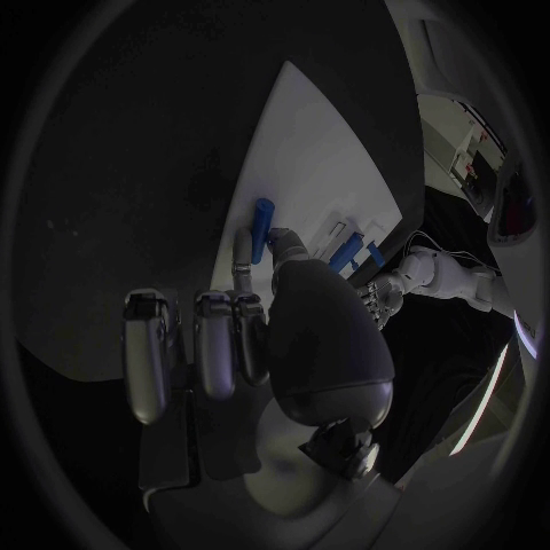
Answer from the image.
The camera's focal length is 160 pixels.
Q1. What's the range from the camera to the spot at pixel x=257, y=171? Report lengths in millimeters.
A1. about 95 millimeters

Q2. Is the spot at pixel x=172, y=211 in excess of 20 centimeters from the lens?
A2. nope

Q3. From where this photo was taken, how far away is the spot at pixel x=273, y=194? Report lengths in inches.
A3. about 4.5 inches

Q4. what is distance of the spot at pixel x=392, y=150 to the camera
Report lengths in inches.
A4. about 5.1 inches

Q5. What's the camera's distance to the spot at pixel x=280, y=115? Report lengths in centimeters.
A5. about 7.4 centimeters

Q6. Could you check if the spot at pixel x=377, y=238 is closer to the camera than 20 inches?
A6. yep

